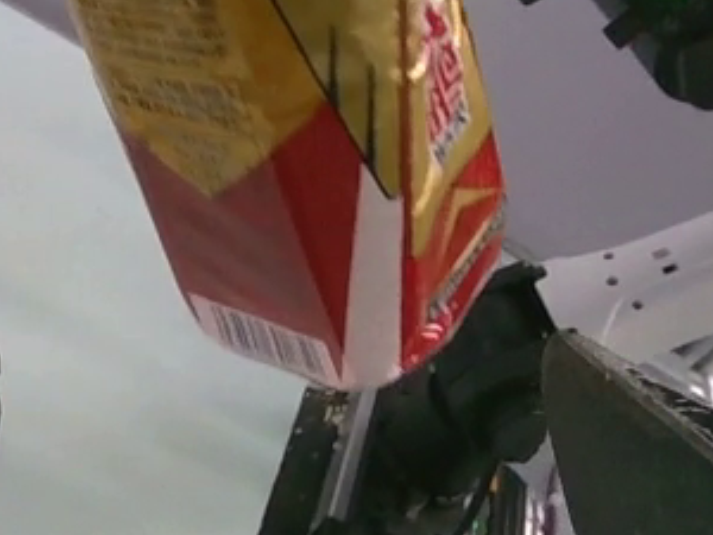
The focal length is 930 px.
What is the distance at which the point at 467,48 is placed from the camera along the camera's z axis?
170 millimetres

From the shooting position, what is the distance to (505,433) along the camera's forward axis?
1.648 ft

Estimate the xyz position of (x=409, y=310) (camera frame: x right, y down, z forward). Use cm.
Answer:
(1.0, 0.8, 17.8)

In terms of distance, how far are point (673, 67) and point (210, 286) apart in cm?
21.6

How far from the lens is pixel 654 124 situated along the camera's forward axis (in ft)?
2.53

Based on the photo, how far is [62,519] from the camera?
17.64 inches

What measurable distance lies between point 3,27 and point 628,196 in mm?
534

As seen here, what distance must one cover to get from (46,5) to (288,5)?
2.438 ft

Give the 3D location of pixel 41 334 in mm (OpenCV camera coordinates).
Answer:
(-180, 38, 518)

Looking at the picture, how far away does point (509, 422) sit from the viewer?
0.50 metres

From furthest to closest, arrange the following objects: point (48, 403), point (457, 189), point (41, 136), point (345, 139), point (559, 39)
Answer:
point (559, 39)
point (41, 136)
point (48, 403)
point (457, 189)
point (345, 139)

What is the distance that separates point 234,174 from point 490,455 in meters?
0.41

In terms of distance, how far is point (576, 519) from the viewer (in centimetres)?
13.9

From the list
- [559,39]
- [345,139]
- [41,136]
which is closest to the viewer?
[345,139]

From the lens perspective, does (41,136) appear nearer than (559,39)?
Yes

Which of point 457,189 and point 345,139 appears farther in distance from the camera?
point 457,189

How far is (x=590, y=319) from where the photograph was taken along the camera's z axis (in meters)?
0.49

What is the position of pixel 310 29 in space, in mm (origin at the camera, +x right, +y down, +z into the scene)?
(-7, -34, 134)

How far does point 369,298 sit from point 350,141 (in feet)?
0.11

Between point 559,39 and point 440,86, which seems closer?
point 440,86

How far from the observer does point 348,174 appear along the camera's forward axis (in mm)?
151

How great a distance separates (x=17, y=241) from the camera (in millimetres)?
557

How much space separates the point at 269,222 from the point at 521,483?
1.683 feet
